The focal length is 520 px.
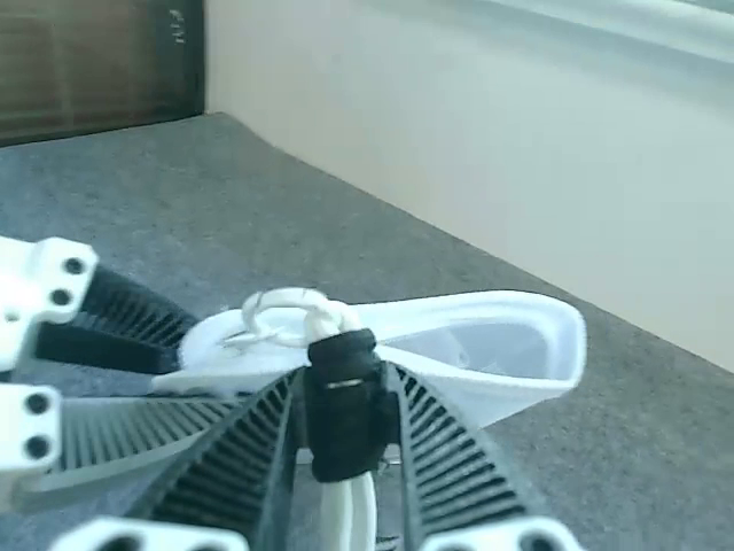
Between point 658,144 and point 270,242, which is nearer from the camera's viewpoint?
point 658,144

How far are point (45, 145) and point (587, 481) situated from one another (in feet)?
2.555

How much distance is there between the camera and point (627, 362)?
0.512 m

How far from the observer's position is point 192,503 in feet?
0.272

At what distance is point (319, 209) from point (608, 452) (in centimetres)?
44.9

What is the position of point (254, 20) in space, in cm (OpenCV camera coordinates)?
(-18.8, -37.9, 76.9)

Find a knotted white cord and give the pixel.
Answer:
(281,313)

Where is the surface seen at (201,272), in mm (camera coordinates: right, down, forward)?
(-180, -3, 519)

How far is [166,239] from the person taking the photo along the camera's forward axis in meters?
0.560

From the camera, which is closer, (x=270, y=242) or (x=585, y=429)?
(x=585, y=429)

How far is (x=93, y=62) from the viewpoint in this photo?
2.527ft

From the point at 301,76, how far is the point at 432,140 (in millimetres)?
236

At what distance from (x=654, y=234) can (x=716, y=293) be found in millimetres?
84

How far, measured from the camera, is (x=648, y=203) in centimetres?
53.7

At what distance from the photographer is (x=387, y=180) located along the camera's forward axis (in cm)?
73.5

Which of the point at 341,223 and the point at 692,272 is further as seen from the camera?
the point at 341,223

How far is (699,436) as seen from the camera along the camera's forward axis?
0.436 metres

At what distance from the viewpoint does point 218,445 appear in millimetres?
94
